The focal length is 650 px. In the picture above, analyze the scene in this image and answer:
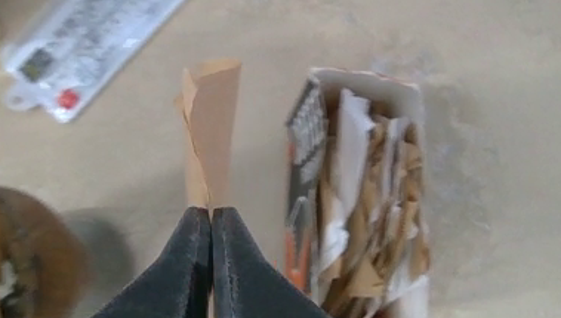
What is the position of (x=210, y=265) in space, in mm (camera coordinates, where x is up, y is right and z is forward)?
(-18, -12, 107)

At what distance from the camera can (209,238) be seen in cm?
11.9

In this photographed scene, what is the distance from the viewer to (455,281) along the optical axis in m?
0.450

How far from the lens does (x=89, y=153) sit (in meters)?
0.476

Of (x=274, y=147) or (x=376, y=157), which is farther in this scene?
(x=274, y=147)

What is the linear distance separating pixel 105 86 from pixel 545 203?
0.326 meters

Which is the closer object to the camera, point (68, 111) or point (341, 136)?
point (341, 136)

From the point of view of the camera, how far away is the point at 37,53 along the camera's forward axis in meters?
0.487

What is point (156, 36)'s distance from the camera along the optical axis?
0.487 metres

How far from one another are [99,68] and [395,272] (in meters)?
0.281

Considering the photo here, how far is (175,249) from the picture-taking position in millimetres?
113

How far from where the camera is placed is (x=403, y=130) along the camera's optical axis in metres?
0.348

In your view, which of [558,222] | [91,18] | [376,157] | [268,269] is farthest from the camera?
[91,18]

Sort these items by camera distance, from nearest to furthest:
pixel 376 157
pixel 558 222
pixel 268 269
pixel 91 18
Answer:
pixel 268 269
pixel 376 157
pixel 558 222
pixel 91 18

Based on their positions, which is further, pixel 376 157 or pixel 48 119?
pixel 48 119

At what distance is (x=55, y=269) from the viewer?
32.5 centimetres

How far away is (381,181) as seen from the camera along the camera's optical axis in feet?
1.038

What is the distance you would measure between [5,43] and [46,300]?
10.17 inches

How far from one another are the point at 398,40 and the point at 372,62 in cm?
2.5

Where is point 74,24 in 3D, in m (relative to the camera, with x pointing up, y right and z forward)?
(0.105, -0.162, 0.489)

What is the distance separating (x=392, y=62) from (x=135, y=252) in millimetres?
232

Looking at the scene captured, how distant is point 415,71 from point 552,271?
164 mm

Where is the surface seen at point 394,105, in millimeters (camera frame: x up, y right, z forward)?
(29, 60, 354)
